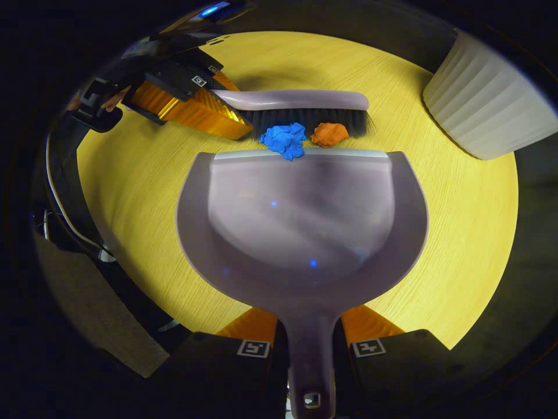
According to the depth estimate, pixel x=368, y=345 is six centimetres from the camera.
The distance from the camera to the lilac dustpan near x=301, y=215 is eighteen centimetres.
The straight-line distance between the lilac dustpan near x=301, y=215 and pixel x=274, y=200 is three centimetres.
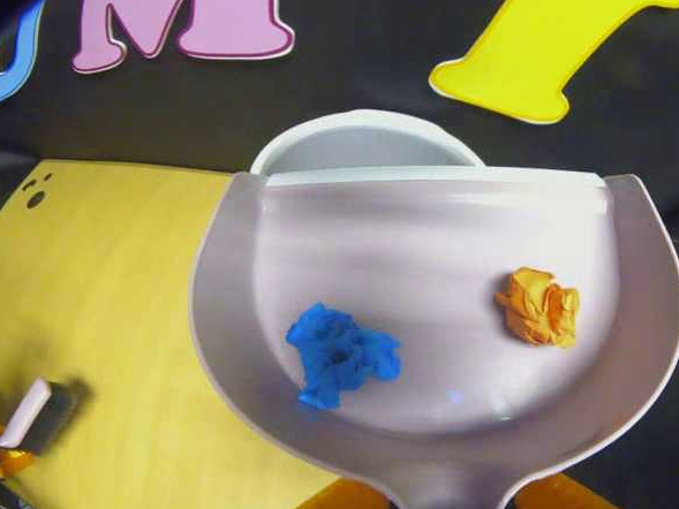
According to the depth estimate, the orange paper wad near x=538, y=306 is fourteen centimetres from the camera.
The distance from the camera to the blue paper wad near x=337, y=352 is sixteen centimetres.
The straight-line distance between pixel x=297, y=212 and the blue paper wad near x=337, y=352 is nine centimetres.
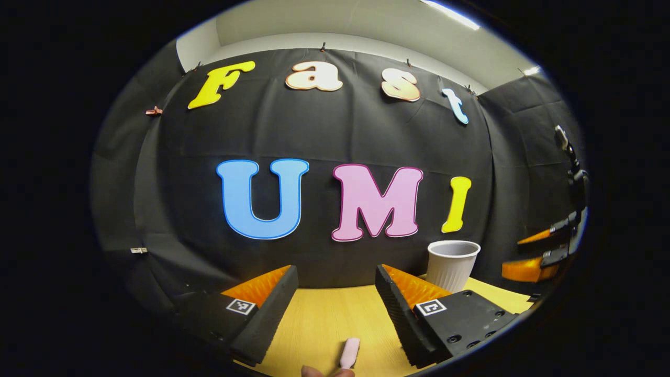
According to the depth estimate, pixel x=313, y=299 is fifty-five centimetres from the camera.
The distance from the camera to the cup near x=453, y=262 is forty-two centimetres.
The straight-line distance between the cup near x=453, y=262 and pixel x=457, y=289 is eighteen centimetres.
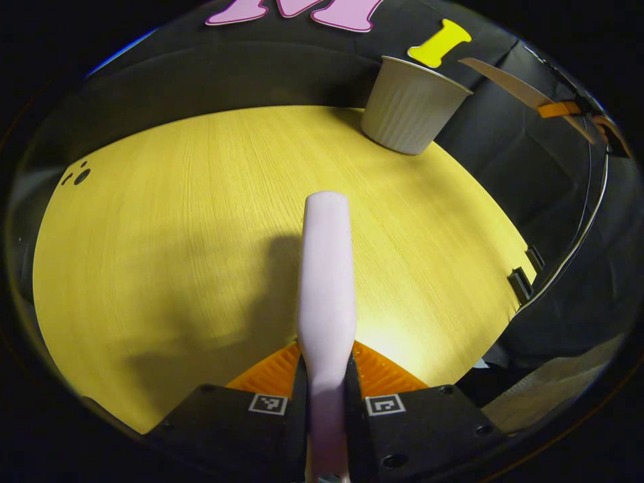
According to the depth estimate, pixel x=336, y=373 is eight centimetres from the camera.
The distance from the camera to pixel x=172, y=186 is nineteen centimetres.
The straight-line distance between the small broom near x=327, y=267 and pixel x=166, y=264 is fifteen centimetres.
